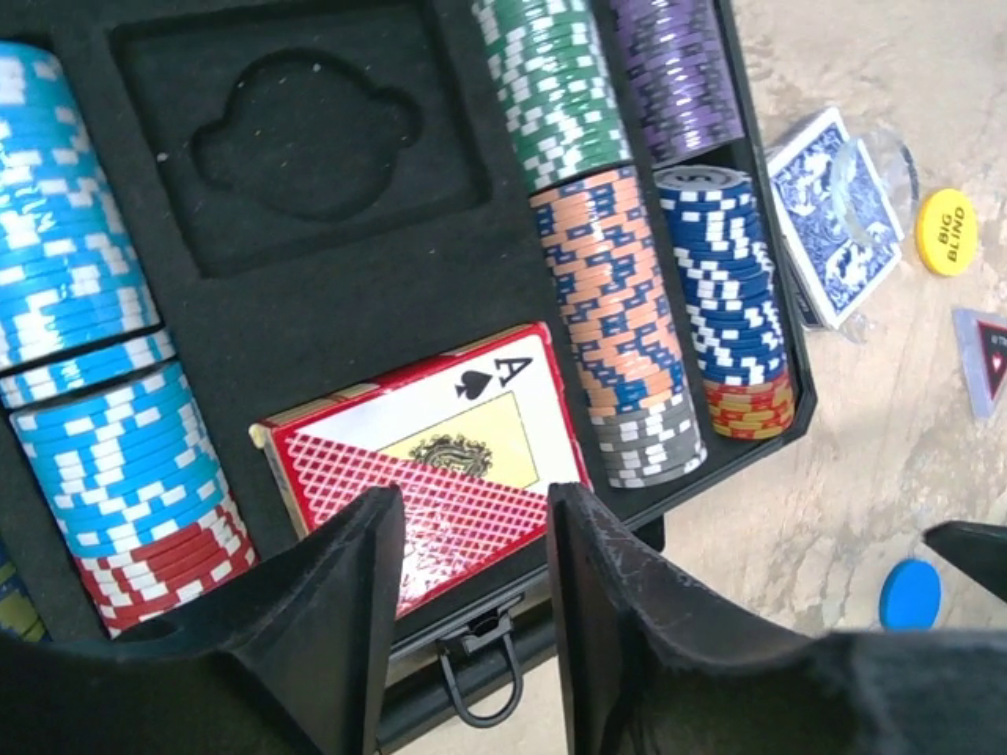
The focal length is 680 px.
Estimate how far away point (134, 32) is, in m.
0.17
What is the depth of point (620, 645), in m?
0.07
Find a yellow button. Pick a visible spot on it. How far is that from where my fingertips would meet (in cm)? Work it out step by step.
Where the fingertips would meet: pixel (478, 498), depth ~ 14.8 cm
Yellow button: pixel (946, 224), depth ~ 39.0 cm
Ahead = object depth - fingertip depth = 39.0 - 14.8 = 24.2 cm
Right of the fingertips ~ 26.0 cm
Down from the fingertips ~ -11.8 cm
Total distance = sqrt(ahead**2 + right**2 + down**2) = sqrt(24.2**2 + 26.0**2 + (-11.8)**2) = 37.4 cm
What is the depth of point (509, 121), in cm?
21.3
